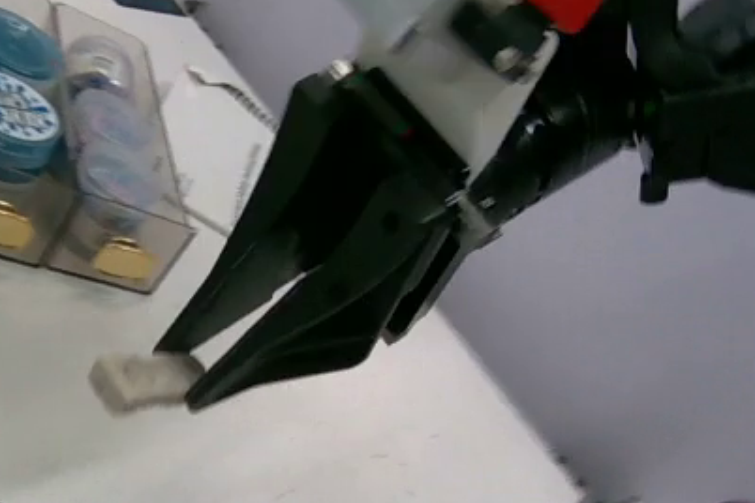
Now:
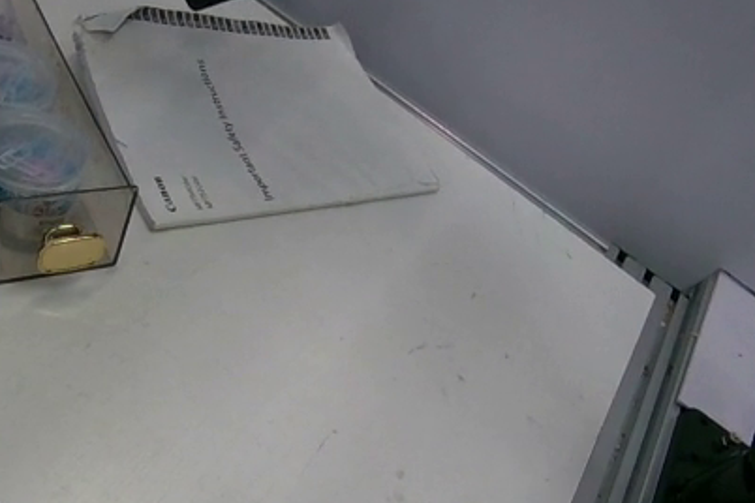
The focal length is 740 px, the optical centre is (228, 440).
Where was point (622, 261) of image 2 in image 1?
[560, 464]
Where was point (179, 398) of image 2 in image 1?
[171, 413]
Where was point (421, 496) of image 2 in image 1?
out of view
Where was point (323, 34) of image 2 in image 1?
hidden
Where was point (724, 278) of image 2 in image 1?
out of view
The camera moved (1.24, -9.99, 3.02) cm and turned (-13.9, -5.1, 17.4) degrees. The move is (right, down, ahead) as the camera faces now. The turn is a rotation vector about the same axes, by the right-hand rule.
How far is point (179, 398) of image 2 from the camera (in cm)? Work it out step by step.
Same point in image 1: (171, 413)
Lens distortion: small
With the camera's turn undone = (171, 413) rotated by (13.9, 5.1, -17.4) degrees = (202, 240)
Disparity in y = 240 - 398 = -158 px
Pixels from centre = 240 - 440 = -200 px
Depth = (focal length · move down - pixels from centre · move ahead) / disparity = (740 · (-9.99) - (-200) · 3.02) / (-158) = (-7392.6 - (-604)) / (-158) = -6788.6 / (-158) = 43.0 cm
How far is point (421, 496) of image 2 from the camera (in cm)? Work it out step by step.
Same point in image 1: out of view, so can't triangulate
Estimated depth ≈ 44.9 cm
